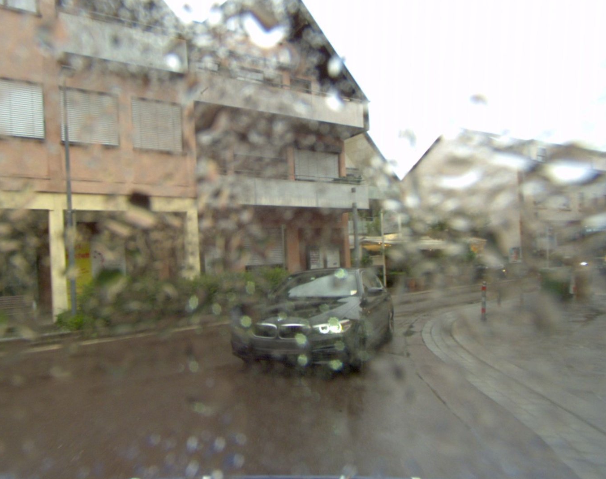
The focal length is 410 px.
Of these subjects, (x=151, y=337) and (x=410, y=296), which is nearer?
(x=151, y=337)

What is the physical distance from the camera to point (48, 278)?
11556mm

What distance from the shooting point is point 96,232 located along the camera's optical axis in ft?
41.7

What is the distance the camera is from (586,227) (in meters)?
36.2

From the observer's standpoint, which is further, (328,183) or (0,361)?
(328,183)

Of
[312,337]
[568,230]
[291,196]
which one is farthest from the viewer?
[568,230]

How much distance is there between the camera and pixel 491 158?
32.5m

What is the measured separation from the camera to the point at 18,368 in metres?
6.35

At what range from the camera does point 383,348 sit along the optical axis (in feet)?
27.8

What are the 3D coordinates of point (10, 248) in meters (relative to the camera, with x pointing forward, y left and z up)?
(15.26, 12.55, -0.29)

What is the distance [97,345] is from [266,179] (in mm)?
11013

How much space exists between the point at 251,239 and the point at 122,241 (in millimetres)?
5522

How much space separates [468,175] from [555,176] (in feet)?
17.8

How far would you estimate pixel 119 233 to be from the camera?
13.2m

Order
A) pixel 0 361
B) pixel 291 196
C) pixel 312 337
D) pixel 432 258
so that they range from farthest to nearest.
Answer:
pixel 432 258 > pixel 291 196 > pixel 0 361 > pixel 312 337

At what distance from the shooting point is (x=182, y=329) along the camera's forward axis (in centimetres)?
1041

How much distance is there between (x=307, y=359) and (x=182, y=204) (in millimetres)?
8112

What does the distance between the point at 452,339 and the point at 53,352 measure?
8.41 meters

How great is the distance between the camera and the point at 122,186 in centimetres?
1083

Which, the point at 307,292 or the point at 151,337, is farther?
the point at 151,337

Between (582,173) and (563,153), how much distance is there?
1.99 metres

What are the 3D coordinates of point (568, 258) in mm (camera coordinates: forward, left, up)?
(34812, -18366, -1612)

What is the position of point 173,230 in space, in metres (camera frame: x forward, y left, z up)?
(14.55, 4.86, 0.35)
